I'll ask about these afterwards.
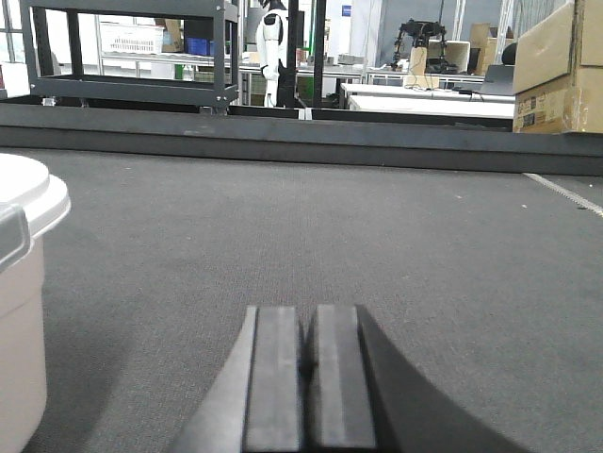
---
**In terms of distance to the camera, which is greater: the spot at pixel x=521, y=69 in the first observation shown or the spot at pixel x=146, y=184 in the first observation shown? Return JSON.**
{"answer": "spot at pixel x=521, y=69 in the first observation shown"}

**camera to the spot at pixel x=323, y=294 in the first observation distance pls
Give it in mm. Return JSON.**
{"answer_mm": 462}

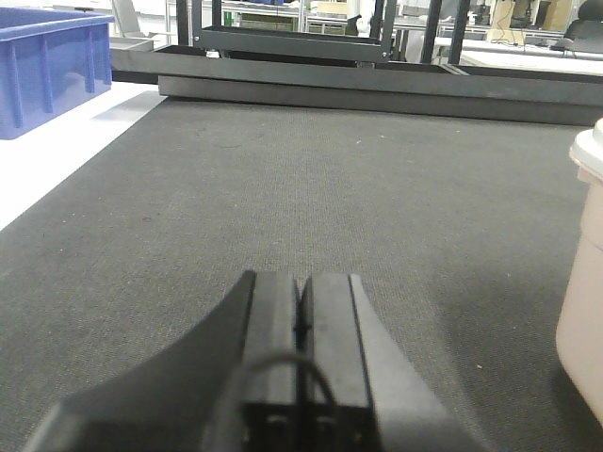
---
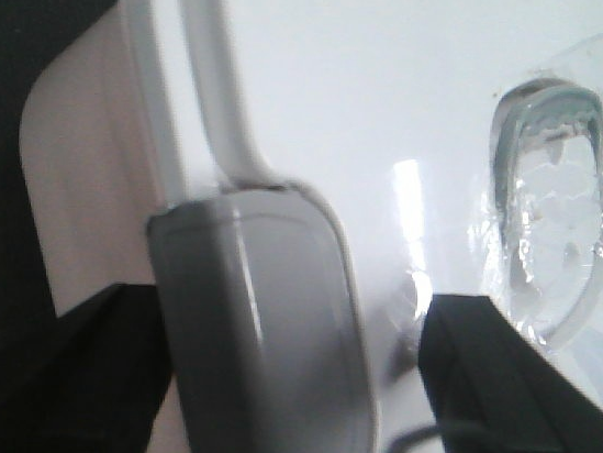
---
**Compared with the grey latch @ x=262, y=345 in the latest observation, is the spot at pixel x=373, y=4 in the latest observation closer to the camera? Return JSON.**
{"answer": false}

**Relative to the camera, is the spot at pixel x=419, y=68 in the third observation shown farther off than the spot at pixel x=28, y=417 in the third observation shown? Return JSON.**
{"answer": true}

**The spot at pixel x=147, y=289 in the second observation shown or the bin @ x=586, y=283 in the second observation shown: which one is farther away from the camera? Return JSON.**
{"answer": "spot at pixel x=147, y=289 in the second observation shown"}

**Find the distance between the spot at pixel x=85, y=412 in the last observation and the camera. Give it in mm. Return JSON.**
{"answer_mm": 79}

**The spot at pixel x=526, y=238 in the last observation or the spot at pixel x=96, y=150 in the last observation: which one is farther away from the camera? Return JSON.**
{"answer": "spot at pixel x=526, y=238 in the last observation"}

